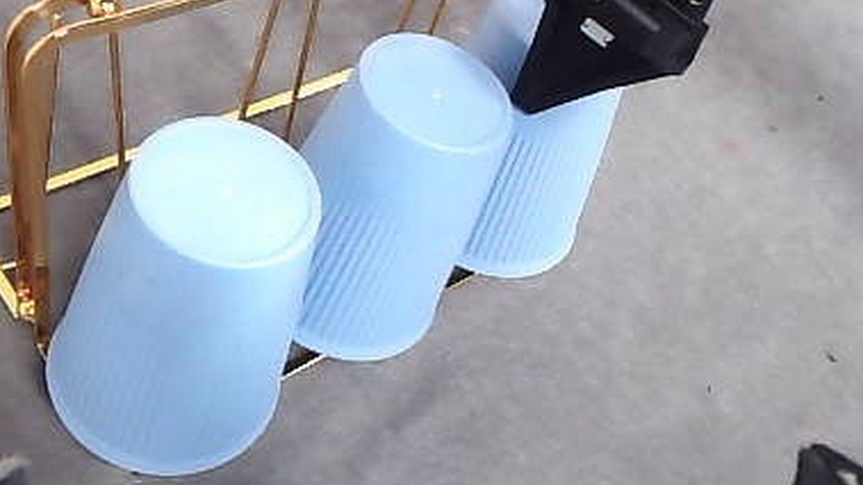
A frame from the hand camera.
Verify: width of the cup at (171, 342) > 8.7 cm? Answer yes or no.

No.

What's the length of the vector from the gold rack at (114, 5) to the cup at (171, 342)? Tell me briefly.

From the gold rack at (114, 5) to the cup at (171, 342) it is 9.9 cm.

